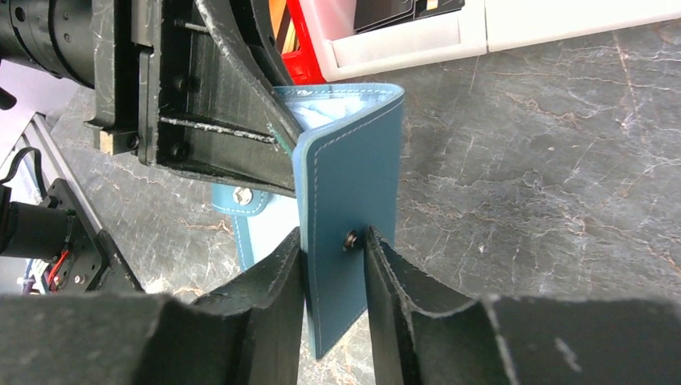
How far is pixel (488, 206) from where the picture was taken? I'd estimate 222 mm.
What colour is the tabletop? Mostly grey
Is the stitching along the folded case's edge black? No, it's light-coloured.
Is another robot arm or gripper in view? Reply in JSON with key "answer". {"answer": "yes"}
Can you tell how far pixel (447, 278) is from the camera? Roughly 222 mm from the viewpoint.
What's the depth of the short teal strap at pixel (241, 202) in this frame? I'd say 173 mm.
